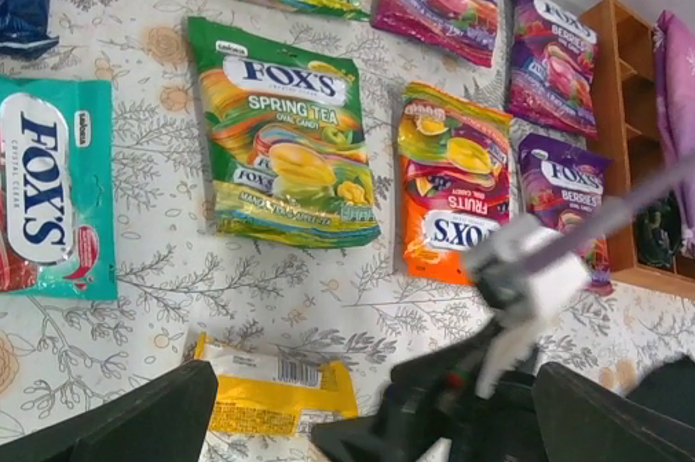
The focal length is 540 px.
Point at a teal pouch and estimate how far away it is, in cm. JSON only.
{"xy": [26, 143], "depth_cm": 29.3}
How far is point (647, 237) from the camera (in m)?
0.581
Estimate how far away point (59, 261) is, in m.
0.297
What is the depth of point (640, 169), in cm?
65.8
